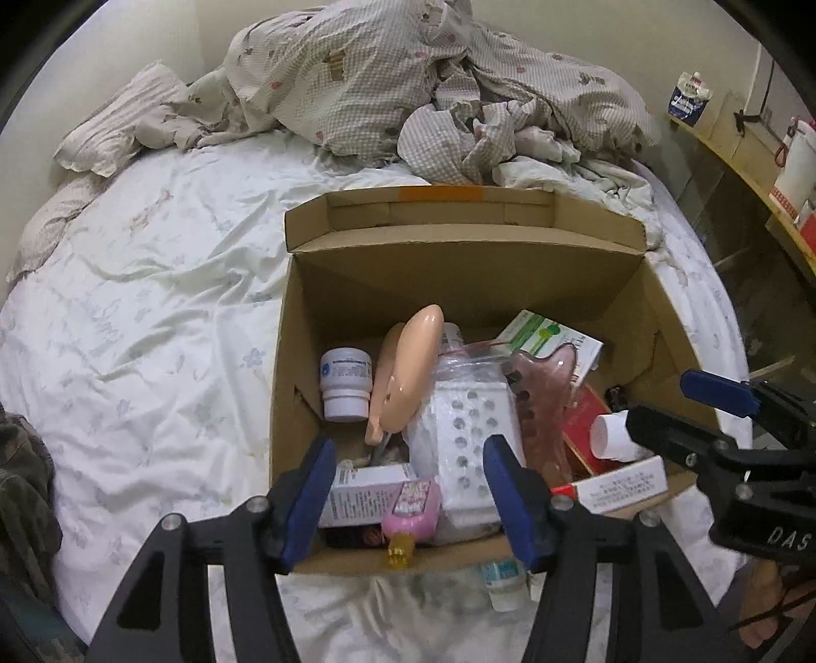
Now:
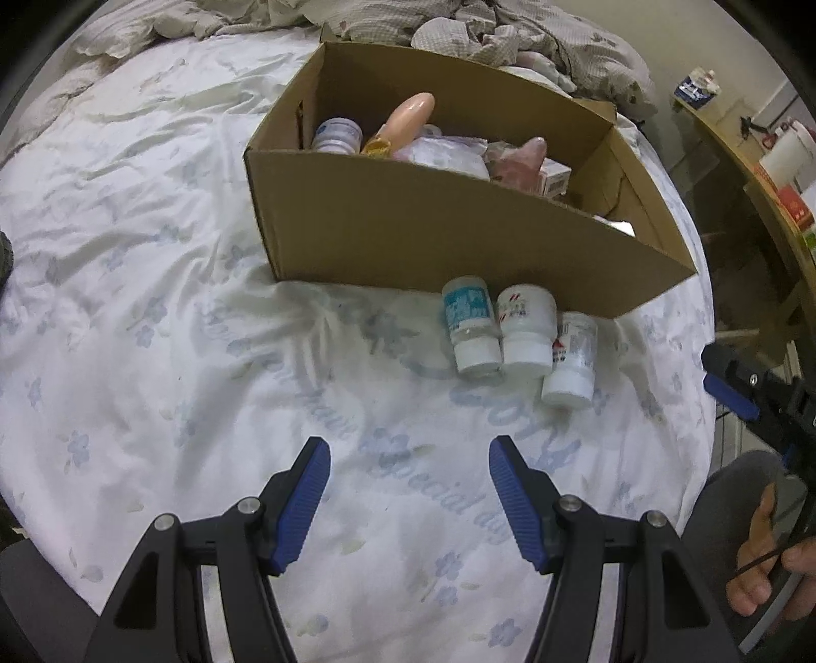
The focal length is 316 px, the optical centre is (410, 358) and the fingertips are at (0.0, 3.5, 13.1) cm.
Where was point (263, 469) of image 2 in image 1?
out of view
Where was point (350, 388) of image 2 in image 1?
[407, 635]
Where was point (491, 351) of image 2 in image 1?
[520, 599]
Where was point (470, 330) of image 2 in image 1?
[502, 587]
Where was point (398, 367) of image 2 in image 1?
[443, 614]
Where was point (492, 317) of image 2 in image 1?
[521, 575]
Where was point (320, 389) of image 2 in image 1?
[384, 636]
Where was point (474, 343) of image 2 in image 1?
[506, 597]
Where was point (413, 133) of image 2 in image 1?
[428, 375]
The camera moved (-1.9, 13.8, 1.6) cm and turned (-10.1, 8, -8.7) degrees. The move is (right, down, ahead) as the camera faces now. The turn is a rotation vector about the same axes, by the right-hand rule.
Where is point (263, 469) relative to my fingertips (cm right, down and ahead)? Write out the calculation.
Match in image 1: out of view, so can't triangulate
Depth by eye ≈ 13.6 cm
Right of the camera ≈ -7.2 cm
Down from the camera ≈ 5.5 cm
Offset = (right, down, depth) - fingertips = (-7.2, 5.5, 13.6) - (0.0, 3.5, 13.1) = (-7.2, 2.0, 0.5) cm
Between the fingers? no
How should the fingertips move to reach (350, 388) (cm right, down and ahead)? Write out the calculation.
Match in image 1: (407, 635)
Lens distortion: too large to triangulate
Depth by eye ≈ 16.4 cm
Right of the camera = (x - centre x) × depth / focal length = (350 - 410) × 16.4 / 316 = -3.1 cm
Down from the camera = (y - centre y) × depth / focal length = (388 - 358) × 16.4 / 316 = 1.6 cm
Offset = (right, down, depth) - fingertips = (-3.1, 1.6, 16.4) - (0.0, 3.5, 13.1) = (-3.1, -1.9, 3.3) cm
Between the fingers? no
